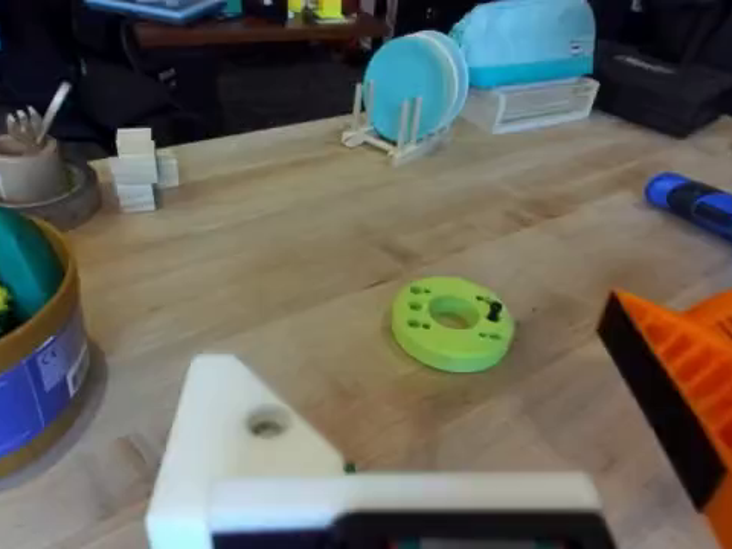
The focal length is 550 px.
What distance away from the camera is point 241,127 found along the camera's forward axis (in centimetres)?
284.9

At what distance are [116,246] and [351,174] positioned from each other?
26.4 cm

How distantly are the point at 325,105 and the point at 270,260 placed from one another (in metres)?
2.961

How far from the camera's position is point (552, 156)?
2.332ft

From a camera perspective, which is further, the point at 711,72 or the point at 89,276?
the point at 711,72

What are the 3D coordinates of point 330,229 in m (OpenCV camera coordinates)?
(-0.034, -0.043, 0.528)

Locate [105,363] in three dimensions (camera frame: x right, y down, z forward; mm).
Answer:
(-177, 61, 371)

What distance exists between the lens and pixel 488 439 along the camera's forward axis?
1.154ft

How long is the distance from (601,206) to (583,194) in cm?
2.8

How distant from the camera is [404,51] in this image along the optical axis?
2.096 feet

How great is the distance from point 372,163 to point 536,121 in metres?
0.275

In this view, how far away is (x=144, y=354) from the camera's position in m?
0.380

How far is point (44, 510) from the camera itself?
0.940 ft

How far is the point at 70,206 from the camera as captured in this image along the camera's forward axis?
48.1 cm

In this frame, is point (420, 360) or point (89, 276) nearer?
point (420, 360)

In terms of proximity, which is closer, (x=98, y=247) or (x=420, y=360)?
(x=420, y=360)

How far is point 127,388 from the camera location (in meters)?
0.356

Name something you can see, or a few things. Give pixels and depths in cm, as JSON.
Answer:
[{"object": "bare holder", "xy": [406, 147], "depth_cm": 65.4}]
